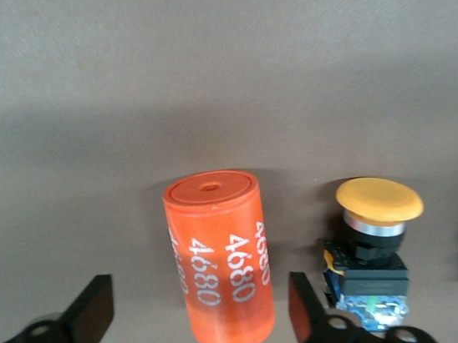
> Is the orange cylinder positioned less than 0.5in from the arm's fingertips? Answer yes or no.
No.
